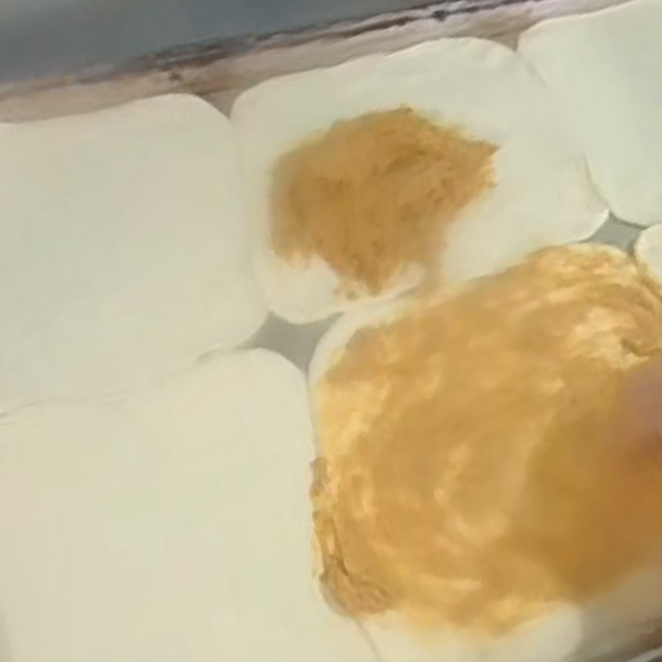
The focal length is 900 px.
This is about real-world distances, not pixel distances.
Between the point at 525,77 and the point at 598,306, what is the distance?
0.176m

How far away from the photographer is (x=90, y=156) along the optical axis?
0.532 meters

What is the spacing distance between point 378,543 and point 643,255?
0.708ft

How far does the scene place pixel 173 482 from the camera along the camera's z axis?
424mm

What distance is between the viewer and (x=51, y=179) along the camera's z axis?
525mm

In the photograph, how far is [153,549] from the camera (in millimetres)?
406

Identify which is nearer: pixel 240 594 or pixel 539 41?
pixel 240 594

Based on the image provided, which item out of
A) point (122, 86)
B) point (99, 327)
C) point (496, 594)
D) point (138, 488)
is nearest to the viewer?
point (496, 594)

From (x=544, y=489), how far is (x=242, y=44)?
0.324 m

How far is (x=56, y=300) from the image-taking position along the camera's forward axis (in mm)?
484

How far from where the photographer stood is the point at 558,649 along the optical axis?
0.366m

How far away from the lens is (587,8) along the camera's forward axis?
58.0cm

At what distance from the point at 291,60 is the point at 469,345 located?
0.742 ft

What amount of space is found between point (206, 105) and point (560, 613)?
34.9 centimetres

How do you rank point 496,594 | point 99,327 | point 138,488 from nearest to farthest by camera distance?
point 496,594, point 138,488, point 99,327

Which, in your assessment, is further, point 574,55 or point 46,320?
point 574,55

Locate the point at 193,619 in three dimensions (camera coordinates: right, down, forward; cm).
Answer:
(-5.6, 12.1, 39.0)

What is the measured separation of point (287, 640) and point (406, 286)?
186 mm

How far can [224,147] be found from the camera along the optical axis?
526mm

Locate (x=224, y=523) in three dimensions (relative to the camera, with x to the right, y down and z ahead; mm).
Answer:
(-46, 85, 412)

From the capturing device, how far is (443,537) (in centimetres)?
39.6

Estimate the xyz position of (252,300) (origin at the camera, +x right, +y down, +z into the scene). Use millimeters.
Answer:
(-39, -16, 474)

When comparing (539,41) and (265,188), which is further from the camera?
(539,41)
